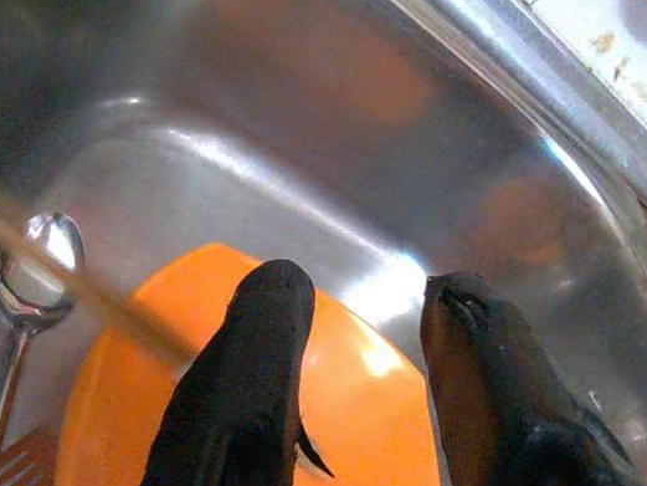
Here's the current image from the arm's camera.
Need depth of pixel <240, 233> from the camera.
about 12.8 inches

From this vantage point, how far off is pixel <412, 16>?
about 10.9 inches

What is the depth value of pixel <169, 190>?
about 12.0 inches

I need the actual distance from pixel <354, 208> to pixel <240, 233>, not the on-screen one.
about 3.4 inches

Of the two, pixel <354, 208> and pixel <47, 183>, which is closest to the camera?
pixel <47, 183>

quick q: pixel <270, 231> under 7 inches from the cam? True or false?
false

